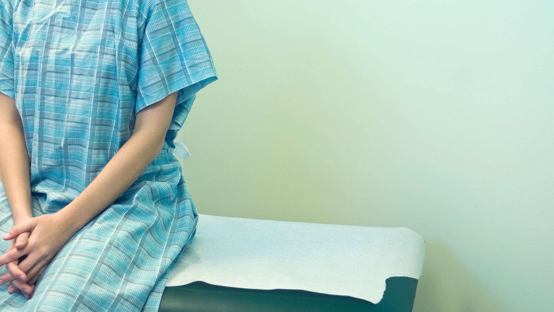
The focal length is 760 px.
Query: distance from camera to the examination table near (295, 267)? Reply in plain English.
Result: Looking through the camera, the examination table near (295, 267) is about 205.2 cm away.
